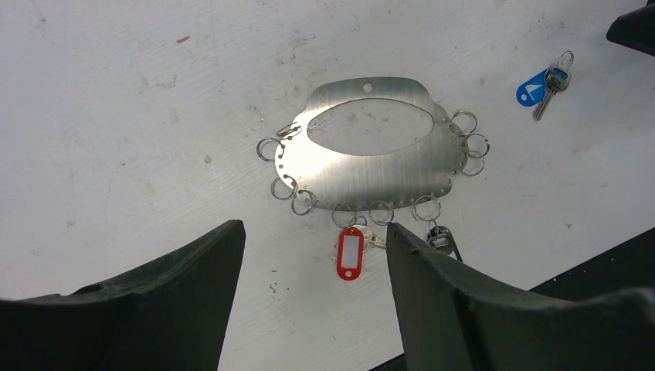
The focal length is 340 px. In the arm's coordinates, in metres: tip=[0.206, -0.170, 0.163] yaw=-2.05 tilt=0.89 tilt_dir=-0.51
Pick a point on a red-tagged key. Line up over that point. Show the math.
Red-tagged key: at (351, 237)
Going straight down, the gripper lands at: (315, 209)
Error right in the image ~ 0.032 m
Error up in the image ~ -0.025 m
Image right, in the arm's axes = (cos(yaw), sin(yaw)) = (cos(-2.05), sin(-2.05)) = (-0.461, -0.887)
Image up, in the arm's axes = (-sin(yaw), cos(yaw)) = (0.887, -0.461)
Move = error right * image right + error up * image up = 0.032 * (-0.461, -0.887) + (-0.025) * (0.887, -0.461) = (-0.037, -0.017) m
Target = tip + move = (0.206, -0.170) + (-0.037, -0.017) = (0.169, -0.187) m
Distance to move = sqrt((-0.037)**2 + (-0.017)**2) = 0.041 m
Lined up before moving (within 0.02 m)? 0.041 >= 0.02, so no
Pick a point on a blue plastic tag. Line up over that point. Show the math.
Blue plastic tag: at (531, 92)
Going straight down, the gripper lands at: (315, 209)
Error right in the image ~ 0.197 m
Error up in the image ~ 0.109 m
Image right, in the arm's axes = (cos(yaw), sin(yaw)) = (cos(-2.05), sin(-2.05)) = (-0.461, -0.887)
Image up, in the arm's axes = (-sin(yaw), cos(yaw)) = (0.887, -0.461)
Move = error right * image right + error up * image up = 0.197 * (-0.461, -0.887) + 0.109 * (0.887, -0.461) = (0.006, -0.225) m
Target = tip + move = (0.206, -0.170) + (0.006, -0.225) = (0.212, -0.395) m
Distance to move = sqrt(0.006**2 + (-0.225)**2) = 0.225 m
Lined up before moving (within 0.02 m)? 0.225 >= 0.02, so no
